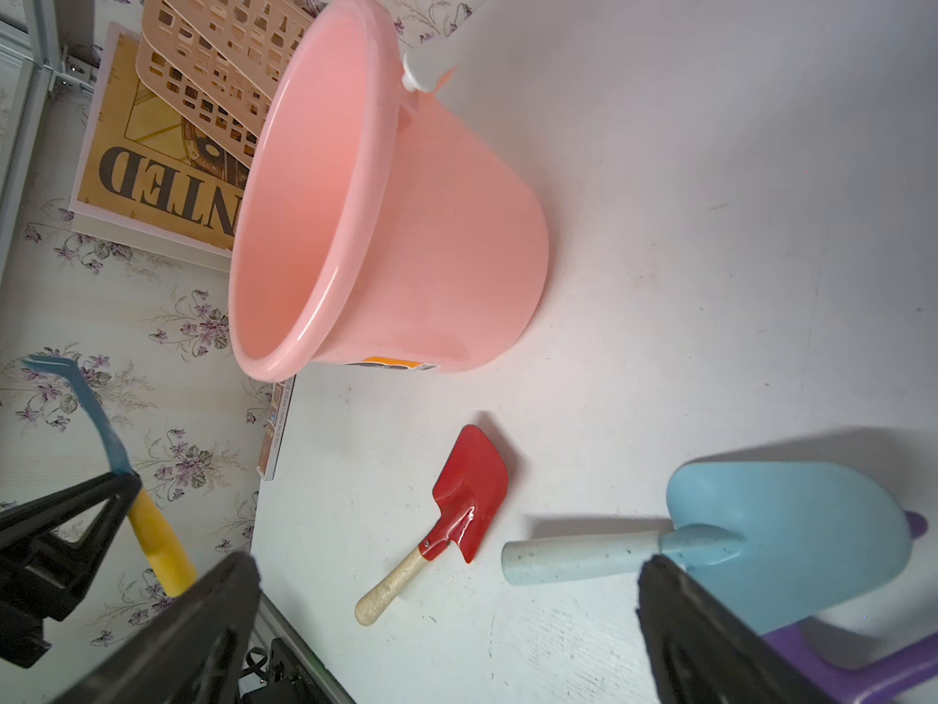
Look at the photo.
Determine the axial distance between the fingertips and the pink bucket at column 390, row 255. 13.9 cm
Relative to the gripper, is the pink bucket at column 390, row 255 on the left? yes
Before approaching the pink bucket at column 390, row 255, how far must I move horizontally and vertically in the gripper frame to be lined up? left by 2.7 cm, up by 3.8 cm
